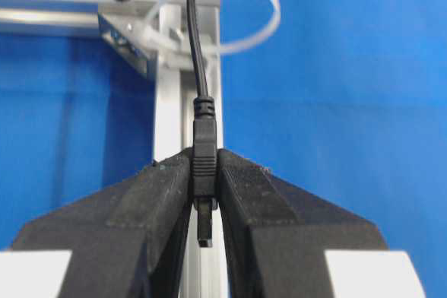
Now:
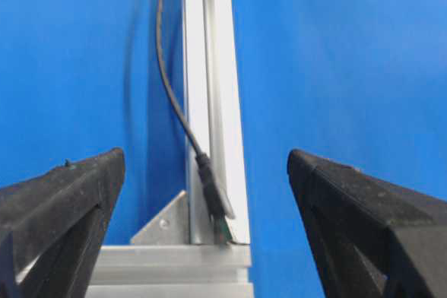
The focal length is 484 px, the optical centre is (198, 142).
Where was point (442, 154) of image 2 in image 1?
out of view
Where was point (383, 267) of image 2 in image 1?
on the gripper
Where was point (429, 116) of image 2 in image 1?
out of view
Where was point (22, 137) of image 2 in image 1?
out of view
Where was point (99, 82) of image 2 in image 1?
out of view
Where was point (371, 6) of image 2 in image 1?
out of view
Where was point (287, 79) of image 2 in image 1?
out of view
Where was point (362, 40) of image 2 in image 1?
out of view
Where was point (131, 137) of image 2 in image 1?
out of view
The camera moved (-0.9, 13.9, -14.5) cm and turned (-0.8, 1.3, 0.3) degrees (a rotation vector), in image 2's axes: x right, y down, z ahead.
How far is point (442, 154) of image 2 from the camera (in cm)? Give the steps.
In image 1: out of view, so can't triangulate
Depth ~ 32.2 cm
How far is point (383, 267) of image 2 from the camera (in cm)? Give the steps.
In image 1: it moves with the camera, so can't triangulate
Depth ~ 8.8 cm
